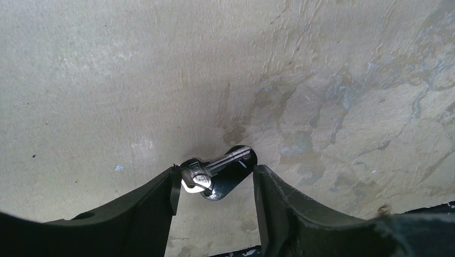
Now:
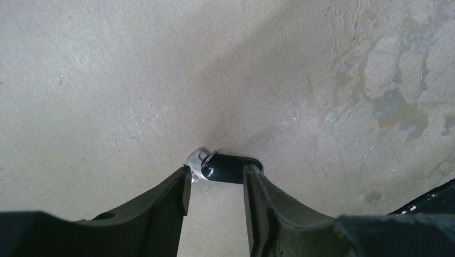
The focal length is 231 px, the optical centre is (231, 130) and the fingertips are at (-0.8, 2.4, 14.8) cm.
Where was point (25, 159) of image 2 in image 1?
out of view
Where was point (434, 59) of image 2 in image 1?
[351, 118]
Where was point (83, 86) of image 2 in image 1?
out of view
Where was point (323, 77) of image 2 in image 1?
[244, 88]
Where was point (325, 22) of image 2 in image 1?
[269, 31]
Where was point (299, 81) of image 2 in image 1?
[217, 81]
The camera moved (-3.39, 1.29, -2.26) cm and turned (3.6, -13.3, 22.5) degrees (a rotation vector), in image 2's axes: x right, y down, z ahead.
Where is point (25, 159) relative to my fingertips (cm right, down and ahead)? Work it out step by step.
In image 1: out of view, so can't triangulate
Depth by eye ≈ 17.5 cm
Right of the camera ≈ -15.8 cm
Down from the camera ≈ 2.3 cm
Offset = (right, down, depth) − fingertips = (-15.8, 2.3, 17.5) − (-0.8, 2.4, 14.8) = (-15.0, -0.1, 2.7) cm
Between the fingers? no
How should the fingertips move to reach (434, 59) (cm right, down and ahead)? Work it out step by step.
In image 1: (351, 118)
Lens distortion: small, but the shift is too small to rely on once the turn is undone
Depth by eye ≈ 16.2 cm
Right of the camera ≈ 14.4 cm
Down from the camera ≈ -5.0 cm
Offset = (right, down, depth) − fingertips = (14.4, -5.0, 16.2) − (-0.8, 2.4, 14.8) = (15.2, -7.4, 1.4) cm
Between the fingers? no
